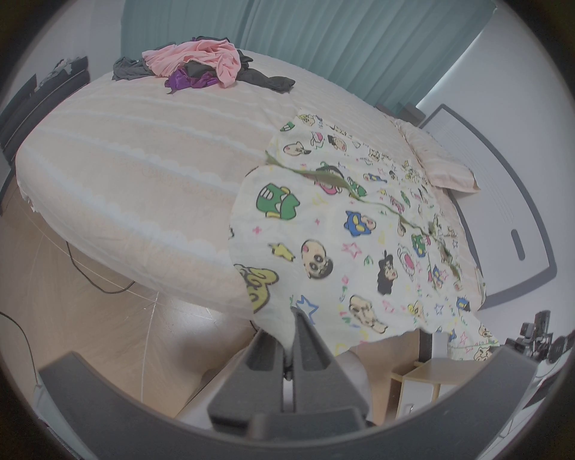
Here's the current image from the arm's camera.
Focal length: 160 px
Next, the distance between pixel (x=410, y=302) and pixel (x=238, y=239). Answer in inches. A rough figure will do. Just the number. 10
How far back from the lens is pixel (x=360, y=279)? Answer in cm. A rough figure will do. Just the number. 16
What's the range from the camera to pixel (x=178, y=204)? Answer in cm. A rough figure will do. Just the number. 14
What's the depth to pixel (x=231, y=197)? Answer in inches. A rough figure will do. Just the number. 6
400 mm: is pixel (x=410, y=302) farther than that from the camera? no
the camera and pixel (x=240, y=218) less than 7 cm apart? no
